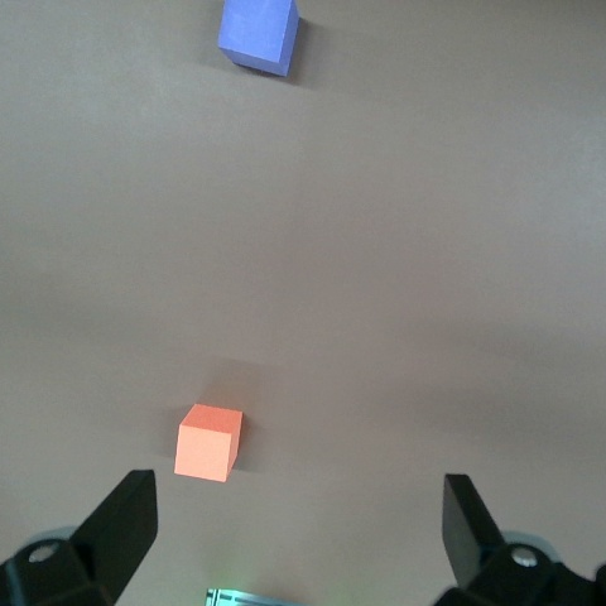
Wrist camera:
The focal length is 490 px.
[request] Can you tell how far the blue block seen at x=259, y=28 is from the camera, in inches?
[reply] about 17.6 inches
[request] distance gripper fingertips→the orange block seen at x=208, y=429, in inches?
[reply] about 16.6 inches
[request] Shift needed to aim at the blue block seen at x=259, y=28, excluding any forward motion, in inches?
[reply] left by 2.3 inches; up by 11.0 inches
